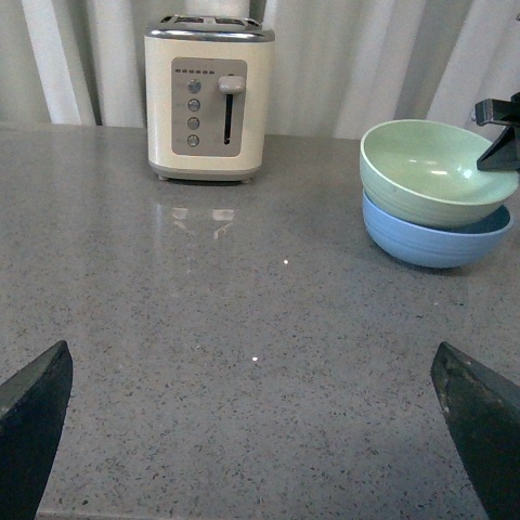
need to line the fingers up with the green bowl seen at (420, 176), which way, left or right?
Right.
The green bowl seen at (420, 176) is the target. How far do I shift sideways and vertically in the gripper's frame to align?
Right by 21.8 cm and down by 7.6 cm.
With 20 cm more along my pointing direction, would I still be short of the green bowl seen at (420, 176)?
Yep.
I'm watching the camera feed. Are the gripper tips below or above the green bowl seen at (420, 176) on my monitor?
Below.
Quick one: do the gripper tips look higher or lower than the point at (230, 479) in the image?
Higher.
